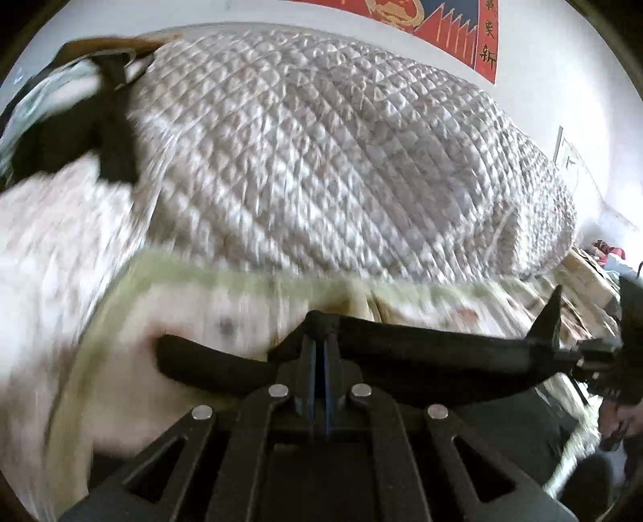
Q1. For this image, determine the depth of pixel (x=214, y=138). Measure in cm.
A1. 33.4 centimeters

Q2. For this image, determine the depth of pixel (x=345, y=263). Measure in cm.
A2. 46.6 centimeters

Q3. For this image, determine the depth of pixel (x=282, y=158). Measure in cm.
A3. 37.9 centimeters

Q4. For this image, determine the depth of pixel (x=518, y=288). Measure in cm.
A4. 51.7 centimeters

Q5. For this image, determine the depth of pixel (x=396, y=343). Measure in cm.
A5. 12.9 centimeters

